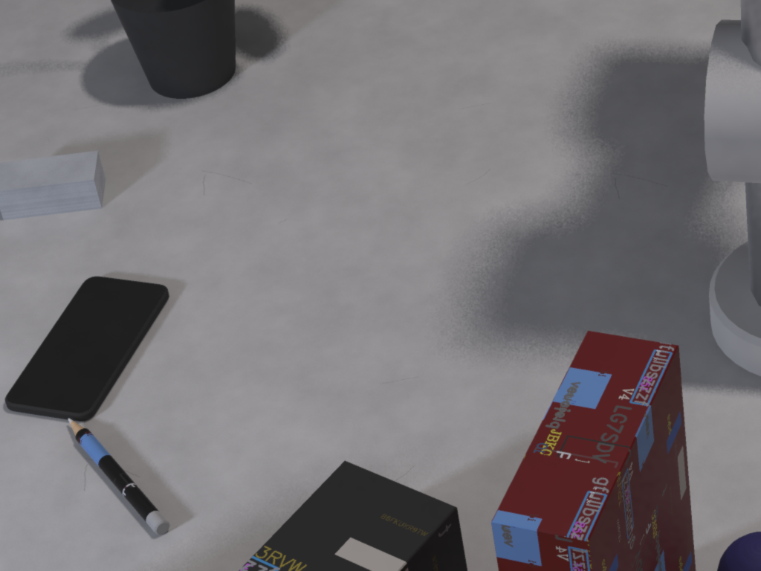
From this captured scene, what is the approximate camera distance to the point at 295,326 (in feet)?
5.532

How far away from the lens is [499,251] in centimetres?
172.0

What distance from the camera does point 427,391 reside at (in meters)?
1.610

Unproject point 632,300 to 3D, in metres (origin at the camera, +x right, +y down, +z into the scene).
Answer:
(0.182, 0.011, 1.655)

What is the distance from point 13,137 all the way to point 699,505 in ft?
2.402

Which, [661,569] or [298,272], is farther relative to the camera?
[298,272]

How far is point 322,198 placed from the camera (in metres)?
1.803

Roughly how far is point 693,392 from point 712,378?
1.9 centimetres

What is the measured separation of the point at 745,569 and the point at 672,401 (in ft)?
0.456

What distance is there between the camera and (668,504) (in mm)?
1322

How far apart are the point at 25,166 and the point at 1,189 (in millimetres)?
31

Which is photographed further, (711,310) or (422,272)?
(422,272)

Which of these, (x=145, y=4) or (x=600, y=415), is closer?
(x=600, y=415)

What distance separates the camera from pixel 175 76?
1920 mm

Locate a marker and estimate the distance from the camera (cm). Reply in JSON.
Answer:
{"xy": [120, 479], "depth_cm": 156.8}

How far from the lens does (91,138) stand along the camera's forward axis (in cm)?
191.2

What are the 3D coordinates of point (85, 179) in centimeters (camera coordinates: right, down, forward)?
(-23.5, -8.4, 181.7)

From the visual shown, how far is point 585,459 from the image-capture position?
1229 millimetres
